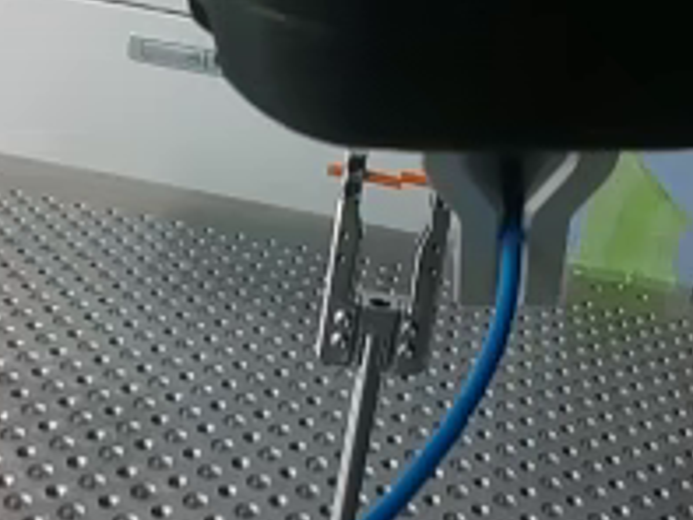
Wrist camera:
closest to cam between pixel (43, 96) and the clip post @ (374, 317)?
The clip post @ (374, 317)

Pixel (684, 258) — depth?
90 centimetres

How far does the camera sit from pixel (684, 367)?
59 centimetres

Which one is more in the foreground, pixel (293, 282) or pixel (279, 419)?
Pixel (279, 419)

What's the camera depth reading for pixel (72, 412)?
46 centimetres

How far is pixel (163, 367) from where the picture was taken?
51 centimetres

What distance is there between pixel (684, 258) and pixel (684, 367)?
33 centimetres

